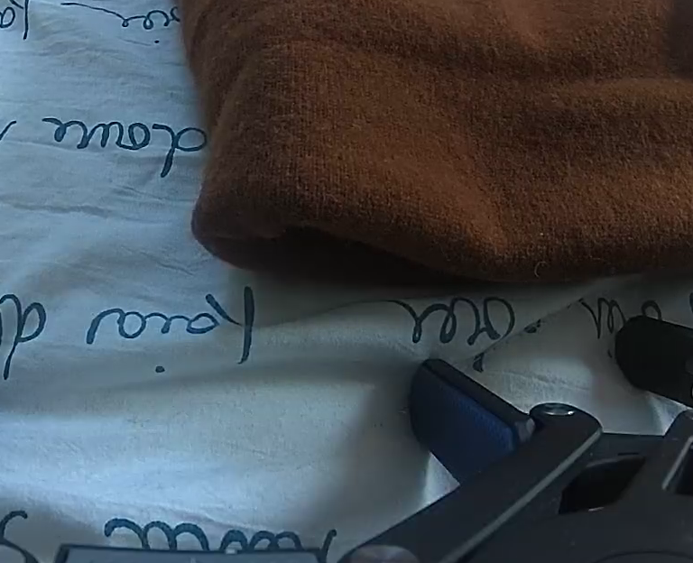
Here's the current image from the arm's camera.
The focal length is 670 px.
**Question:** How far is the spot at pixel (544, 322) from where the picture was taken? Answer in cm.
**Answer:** It's roughly 17.1 centimeters from the lens.

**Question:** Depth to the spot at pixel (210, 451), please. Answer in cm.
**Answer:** Around 12.8 centimeters.

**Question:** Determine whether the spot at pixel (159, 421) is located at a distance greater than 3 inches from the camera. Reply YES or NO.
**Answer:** YES

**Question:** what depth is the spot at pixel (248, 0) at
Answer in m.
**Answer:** Maybe 0.158 meters.

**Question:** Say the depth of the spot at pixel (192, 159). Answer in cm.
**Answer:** I'd say 18.0 centimeters.

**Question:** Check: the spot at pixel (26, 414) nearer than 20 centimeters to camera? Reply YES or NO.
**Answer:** YES

